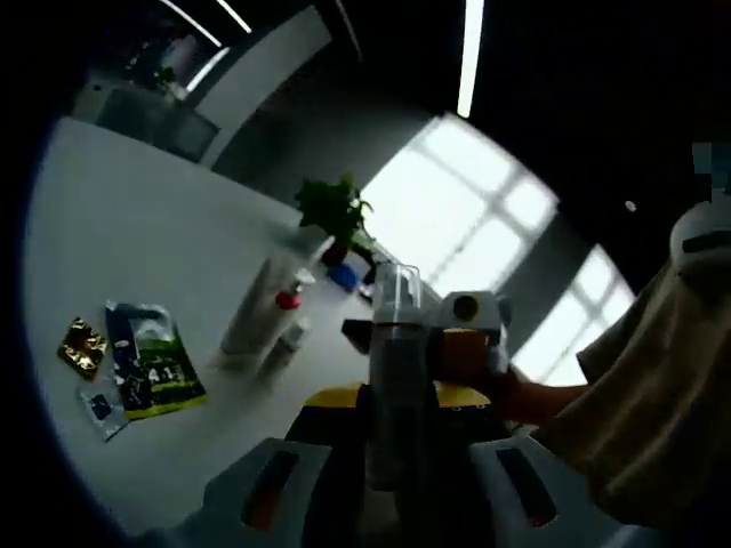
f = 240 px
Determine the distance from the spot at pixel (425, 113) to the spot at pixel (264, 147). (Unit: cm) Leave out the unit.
197.7

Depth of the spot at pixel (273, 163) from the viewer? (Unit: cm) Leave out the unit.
240.8

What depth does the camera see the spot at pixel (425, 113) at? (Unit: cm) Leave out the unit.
222.3

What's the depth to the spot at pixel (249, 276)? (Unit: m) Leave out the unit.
0.502

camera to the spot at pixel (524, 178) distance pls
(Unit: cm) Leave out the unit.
213.5

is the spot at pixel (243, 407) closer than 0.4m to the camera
yes

